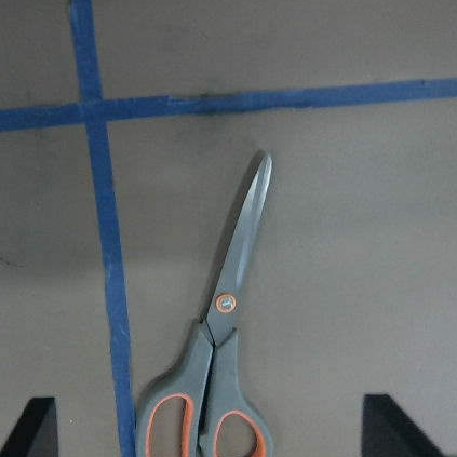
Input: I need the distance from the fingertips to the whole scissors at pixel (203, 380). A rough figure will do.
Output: 4 inches
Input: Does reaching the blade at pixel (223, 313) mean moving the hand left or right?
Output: Right
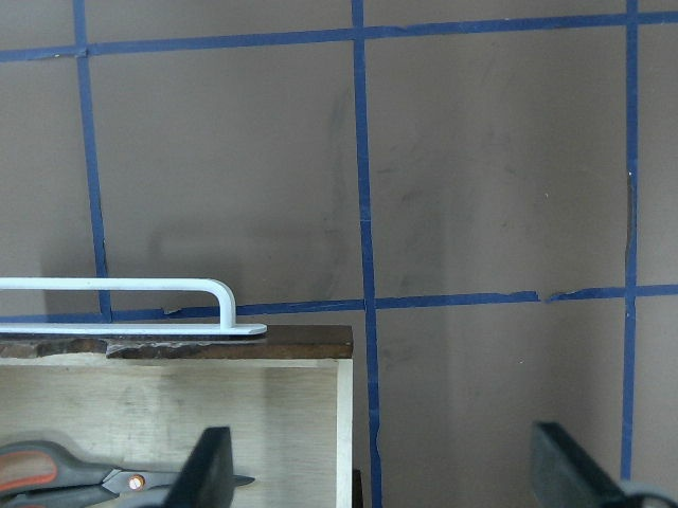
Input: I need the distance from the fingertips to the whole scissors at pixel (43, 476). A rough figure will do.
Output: 12 inches
